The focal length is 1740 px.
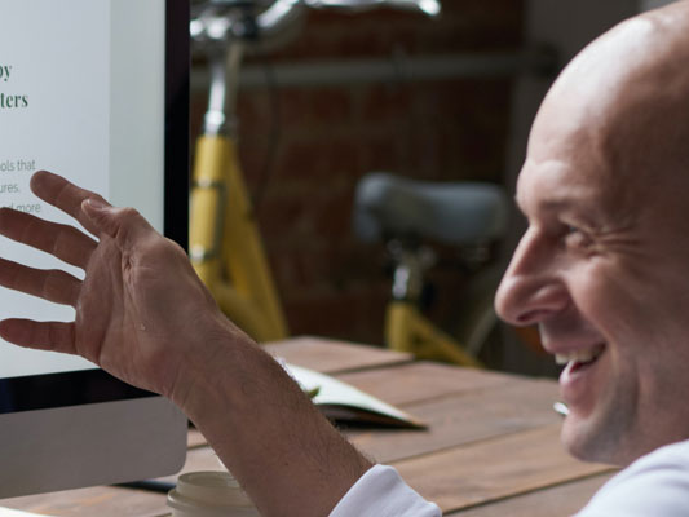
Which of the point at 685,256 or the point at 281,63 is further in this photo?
the point at 281,63

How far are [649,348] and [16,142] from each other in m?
0.37

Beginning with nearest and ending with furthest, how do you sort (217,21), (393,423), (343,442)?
(343,442) → (393,423) → (217,21)

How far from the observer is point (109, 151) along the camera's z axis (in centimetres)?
100

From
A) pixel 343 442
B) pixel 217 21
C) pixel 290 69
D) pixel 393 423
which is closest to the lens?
pixel 343 442

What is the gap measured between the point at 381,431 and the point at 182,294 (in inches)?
18.4

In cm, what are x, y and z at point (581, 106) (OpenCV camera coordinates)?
(10, -7, 80)

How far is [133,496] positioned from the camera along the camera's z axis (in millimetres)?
1136

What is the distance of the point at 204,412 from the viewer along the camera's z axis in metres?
0.99

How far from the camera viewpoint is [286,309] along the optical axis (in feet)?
12.5

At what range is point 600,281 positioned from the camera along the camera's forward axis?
0.81 meters

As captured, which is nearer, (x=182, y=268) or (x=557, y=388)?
(x=182, y=268)

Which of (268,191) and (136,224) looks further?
(268,191)

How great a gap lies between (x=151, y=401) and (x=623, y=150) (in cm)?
38

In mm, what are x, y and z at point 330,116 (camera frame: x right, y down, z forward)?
(-32, -304, 3773)

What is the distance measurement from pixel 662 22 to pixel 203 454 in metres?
0.61

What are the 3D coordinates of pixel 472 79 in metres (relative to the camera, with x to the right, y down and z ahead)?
(0.29, -0.41, 4.08)

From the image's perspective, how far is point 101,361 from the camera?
101 cm

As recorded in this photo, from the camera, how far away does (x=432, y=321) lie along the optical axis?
168 inches

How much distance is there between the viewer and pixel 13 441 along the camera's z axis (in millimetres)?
990

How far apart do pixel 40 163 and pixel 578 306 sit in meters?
0.32

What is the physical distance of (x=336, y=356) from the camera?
1791 mm

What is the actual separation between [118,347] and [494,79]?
10.5 ft
